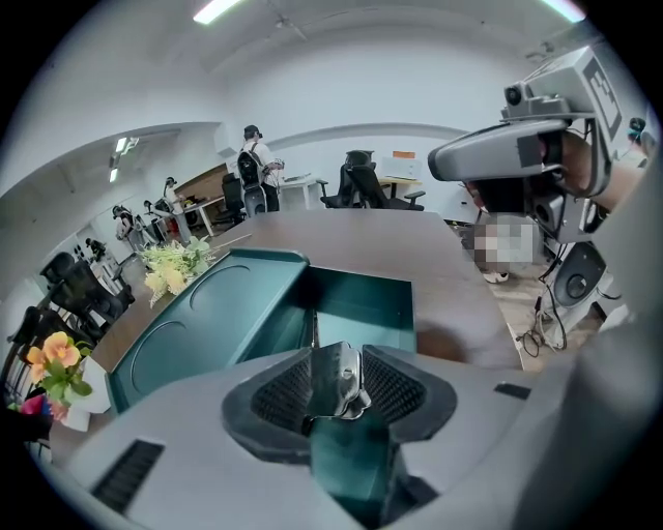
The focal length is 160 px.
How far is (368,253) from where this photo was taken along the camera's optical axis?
0.328m

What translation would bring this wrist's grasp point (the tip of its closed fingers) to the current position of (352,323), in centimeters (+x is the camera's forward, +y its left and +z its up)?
(7.9, -1.5, -1.8)

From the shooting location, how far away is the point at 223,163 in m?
2.408

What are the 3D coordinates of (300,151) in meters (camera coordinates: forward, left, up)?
(2.106, 0.527, 1.822)

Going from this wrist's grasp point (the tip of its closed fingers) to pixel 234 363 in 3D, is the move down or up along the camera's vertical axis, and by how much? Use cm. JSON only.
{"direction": "down", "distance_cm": 1.9}

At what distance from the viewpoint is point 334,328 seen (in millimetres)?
187

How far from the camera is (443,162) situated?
8.2 centimetres

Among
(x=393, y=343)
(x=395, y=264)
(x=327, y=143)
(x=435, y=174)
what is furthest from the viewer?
(x=327, y=143)

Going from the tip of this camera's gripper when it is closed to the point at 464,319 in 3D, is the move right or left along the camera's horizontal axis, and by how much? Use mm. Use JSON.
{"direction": "right", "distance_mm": 168}

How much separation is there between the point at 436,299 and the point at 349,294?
133 mm

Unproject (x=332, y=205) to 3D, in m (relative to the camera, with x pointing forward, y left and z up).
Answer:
(2.040, 0.032, 0.838)

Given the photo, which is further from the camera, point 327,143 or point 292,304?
point 327,143

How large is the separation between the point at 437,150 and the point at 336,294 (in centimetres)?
18.5

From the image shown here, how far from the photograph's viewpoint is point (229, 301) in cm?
14.2

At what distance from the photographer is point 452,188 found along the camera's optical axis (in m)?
1.848

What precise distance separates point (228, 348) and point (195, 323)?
57 mm

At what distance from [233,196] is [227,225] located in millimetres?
1030

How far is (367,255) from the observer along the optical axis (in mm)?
321

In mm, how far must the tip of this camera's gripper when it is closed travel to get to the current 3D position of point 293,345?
96

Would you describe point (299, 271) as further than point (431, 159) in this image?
Yes

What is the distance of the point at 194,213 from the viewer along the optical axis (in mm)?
3447

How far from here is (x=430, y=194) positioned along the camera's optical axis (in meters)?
2.004

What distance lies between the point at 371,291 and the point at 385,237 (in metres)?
0.238

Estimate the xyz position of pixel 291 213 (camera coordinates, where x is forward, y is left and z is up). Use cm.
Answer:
(64.5, 18.6, 23.1)

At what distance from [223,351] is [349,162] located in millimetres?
1613

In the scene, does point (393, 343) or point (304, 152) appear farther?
point (304, 152)

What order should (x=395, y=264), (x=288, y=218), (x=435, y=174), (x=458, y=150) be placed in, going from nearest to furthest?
(x=458, y=150)
(x=435, y=174)
(x=395, y=264)
(x=288, y=218)
